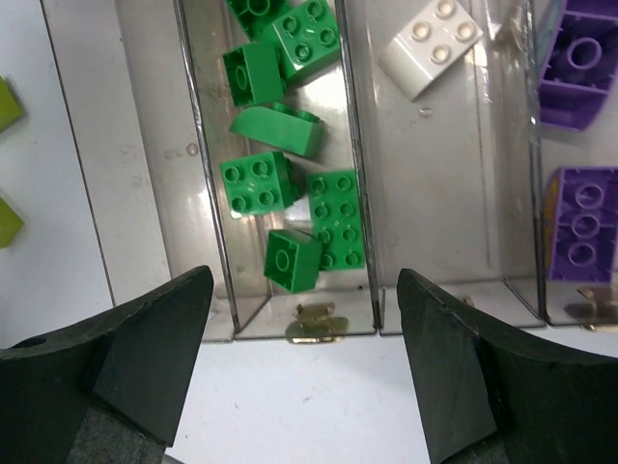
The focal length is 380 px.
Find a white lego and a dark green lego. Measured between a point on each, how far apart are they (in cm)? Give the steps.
White lego: at (442, 31), depth ~ 19.9 cm
Dark green lego: at (261, 188), depth ~ 20.3 cm
Gap across the image ~ 12.7 cm
Depth gap = 20.3 - 19.9 = 0.4 cm
Total distance = sqrt(gap across the image**2 + depth gap**2) = sqrt(12.7**2 + 0.4**2) = 12.7 cm
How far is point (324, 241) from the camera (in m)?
0.242
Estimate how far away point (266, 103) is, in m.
0.216
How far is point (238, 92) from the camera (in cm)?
22.6
